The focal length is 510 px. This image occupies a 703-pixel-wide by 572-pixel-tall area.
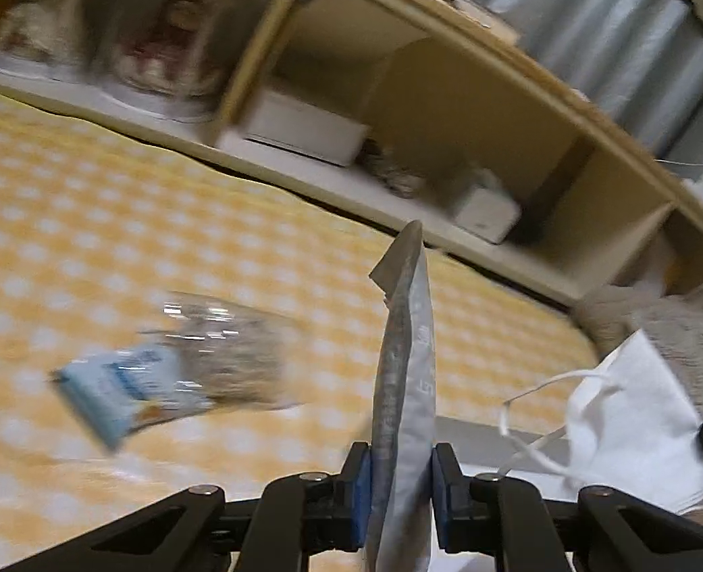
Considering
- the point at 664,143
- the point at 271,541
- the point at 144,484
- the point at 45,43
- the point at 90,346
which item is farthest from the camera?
the point at 664,143

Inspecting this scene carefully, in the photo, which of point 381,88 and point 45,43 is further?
point 381,88

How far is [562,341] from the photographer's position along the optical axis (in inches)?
28.31

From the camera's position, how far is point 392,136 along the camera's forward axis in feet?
2.859

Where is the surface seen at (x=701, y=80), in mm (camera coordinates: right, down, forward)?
(812, -522, 919)

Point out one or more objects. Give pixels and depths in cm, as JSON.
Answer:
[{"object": "flat silver foil pouch", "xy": [405, 385], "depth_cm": 12.9}, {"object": "yellow checked bed", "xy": [34, 223], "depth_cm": 37.5}]

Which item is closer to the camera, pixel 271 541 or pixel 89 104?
pixel 271 541

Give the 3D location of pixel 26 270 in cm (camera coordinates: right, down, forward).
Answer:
(-25.6, -1.8, 33.7)

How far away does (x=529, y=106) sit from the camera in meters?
0.873

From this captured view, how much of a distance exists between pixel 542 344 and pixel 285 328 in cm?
40.5

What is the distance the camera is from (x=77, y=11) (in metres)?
0.534

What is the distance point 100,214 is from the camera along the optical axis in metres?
0.432

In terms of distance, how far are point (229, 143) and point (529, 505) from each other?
2.052ft

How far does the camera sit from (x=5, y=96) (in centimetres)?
49.1

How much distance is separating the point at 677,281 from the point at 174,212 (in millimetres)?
1043

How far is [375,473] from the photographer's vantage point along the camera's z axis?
125 millimetres

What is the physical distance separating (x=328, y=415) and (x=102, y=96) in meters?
0.508

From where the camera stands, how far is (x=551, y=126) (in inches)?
35.55
